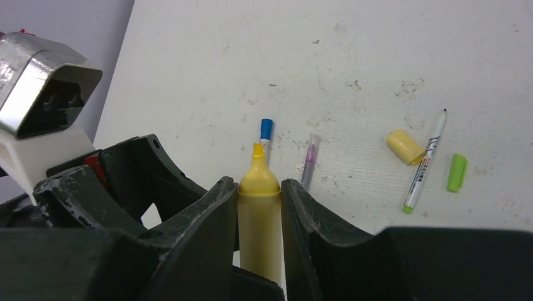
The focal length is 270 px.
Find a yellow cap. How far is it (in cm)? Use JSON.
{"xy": [402, 144], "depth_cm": 32.2}
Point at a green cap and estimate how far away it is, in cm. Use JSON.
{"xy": [457, 170], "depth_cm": 30.2}
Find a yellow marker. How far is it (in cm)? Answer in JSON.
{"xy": [259, 192], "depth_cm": 13.9}
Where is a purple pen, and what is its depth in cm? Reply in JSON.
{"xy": [313, 143], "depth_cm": 37.6}
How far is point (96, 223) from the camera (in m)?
0.109
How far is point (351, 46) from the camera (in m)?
0.392
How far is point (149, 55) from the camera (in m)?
0.563
